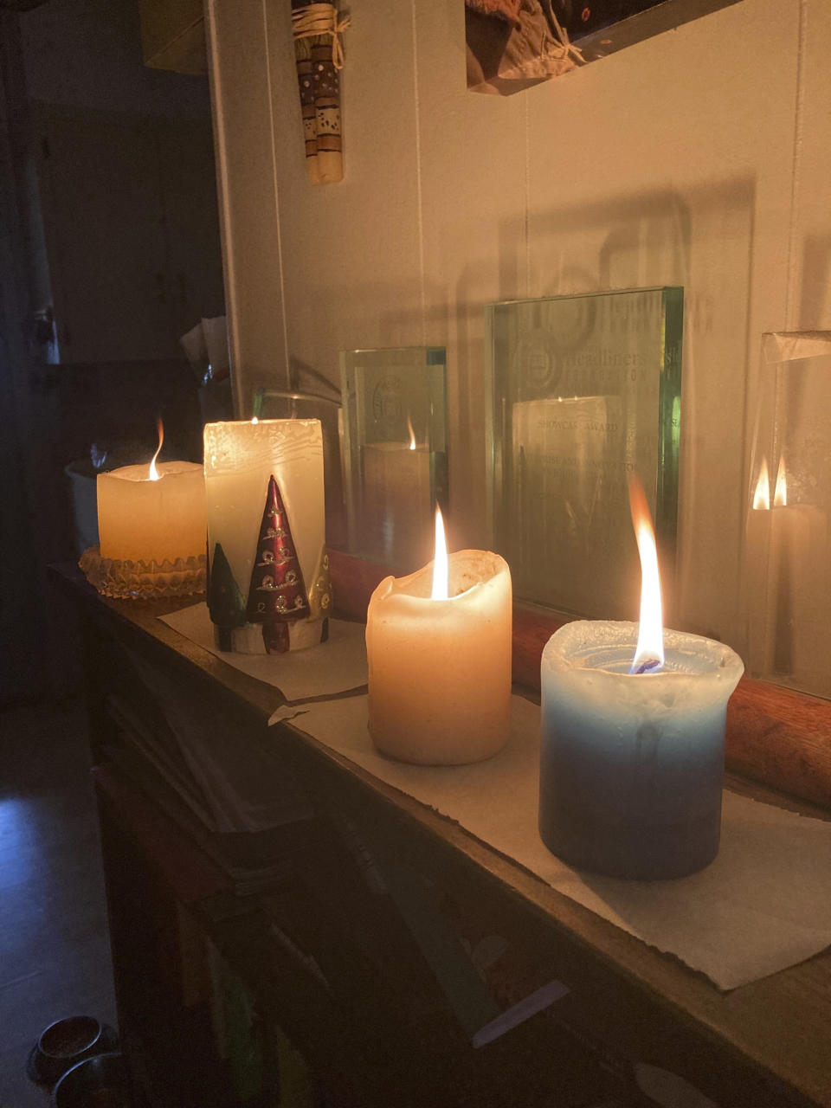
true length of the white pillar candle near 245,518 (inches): 5.3
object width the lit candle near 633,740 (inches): 2.9
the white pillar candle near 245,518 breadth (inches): 2.7
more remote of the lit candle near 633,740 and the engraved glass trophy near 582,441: engraved glass trophy
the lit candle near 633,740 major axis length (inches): 6.2
